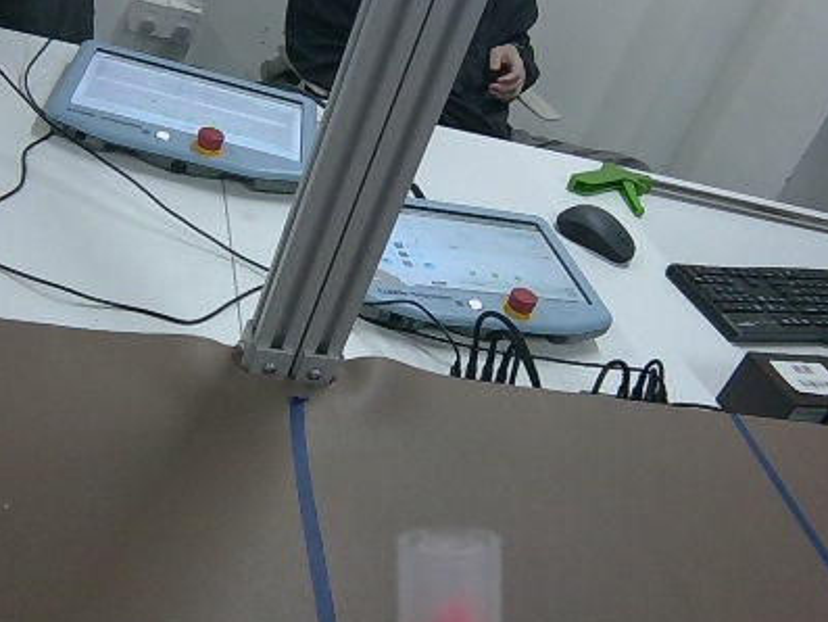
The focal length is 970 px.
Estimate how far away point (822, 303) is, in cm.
129.8
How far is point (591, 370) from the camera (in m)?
1.009
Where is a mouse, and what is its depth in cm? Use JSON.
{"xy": [582, 224], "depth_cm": 124.3}
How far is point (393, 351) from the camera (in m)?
0.923
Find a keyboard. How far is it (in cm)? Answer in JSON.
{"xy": [753, 303], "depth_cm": 123.0}
